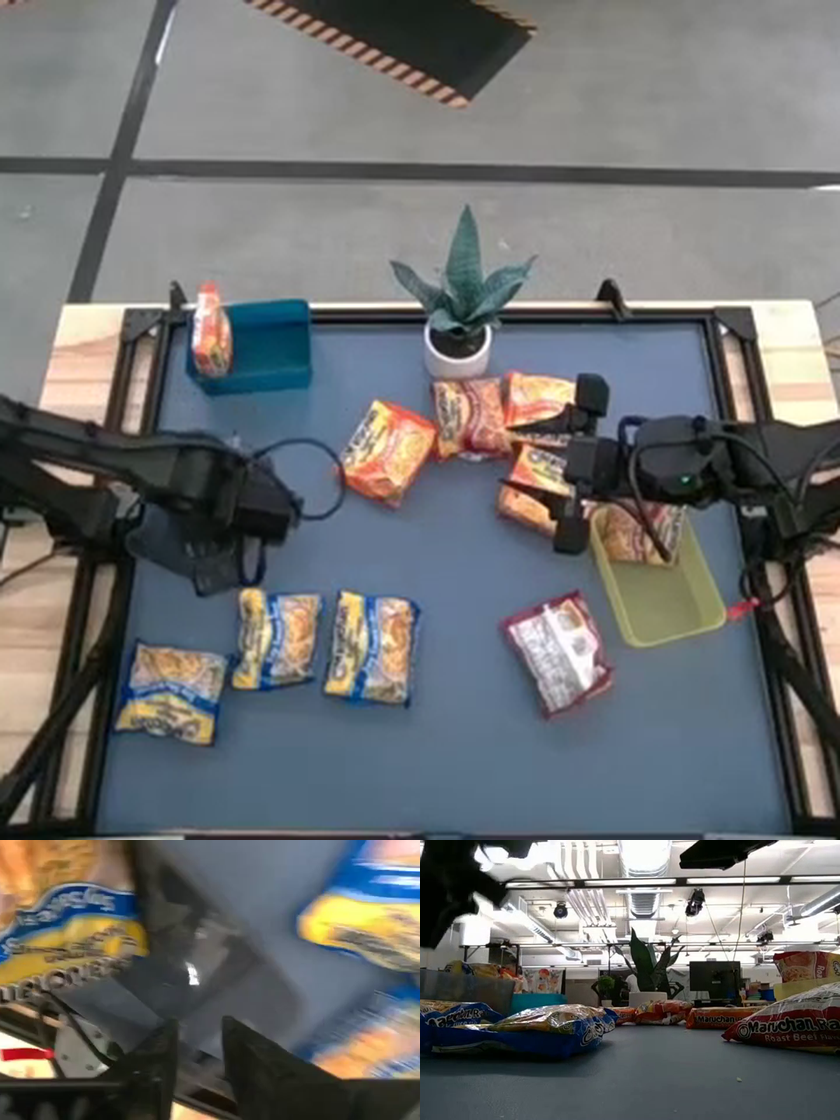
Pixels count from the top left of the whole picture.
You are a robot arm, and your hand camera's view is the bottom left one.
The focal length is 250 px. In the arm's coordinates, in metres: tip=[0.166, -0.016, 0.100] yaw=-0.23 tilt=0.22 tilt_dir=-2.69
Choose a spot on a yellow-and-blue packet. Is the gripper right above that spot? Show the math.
Yellow-and-blue packet: pixel (43, 942)
Spot straight below the gripper: (213, 943)
Gap right in the picture ≈ -0.080 m
Gap up in the picture ≈ 0.027 m
Picture right, in the arm's axes = (cos(yaw), sin(yaw)) = (cos(-0.23), sin(-0.23)) = (0.974, -0.228)
Picture up, in the arm's axes = (-sin(yaw), cos(yaw)) = (0.228, 0.974)
Move = gap right × picture right + gap up × picture up = -0.080 × (0.974, -0.228) + 0.027 × (0.228, 0.974) = (-0.072, 0.045) m
Goal = tip + move = (0.166, -0.016) + (-0.072, 0.045) = (0.094, 0.029) m
Length of the move = √((-0.072)² + 0.045²) = 0.085 m
Lined up (within 0.02 m)? 0.085 ≥ 0.02, so no
